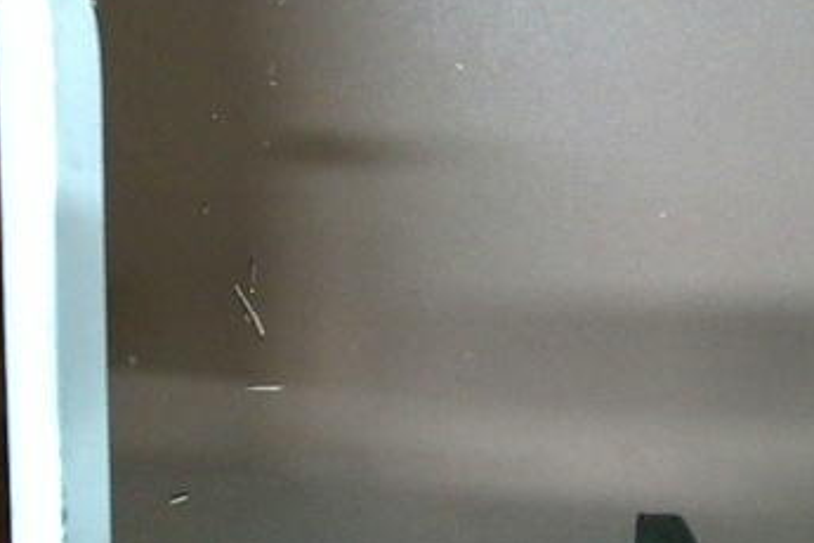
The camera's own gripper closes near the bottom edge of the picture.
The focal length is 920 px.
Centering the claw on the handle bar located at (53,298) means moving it 0.035 meters to the left and 0.054 meters up.
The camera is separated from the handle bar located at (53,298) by 0.110 meters.
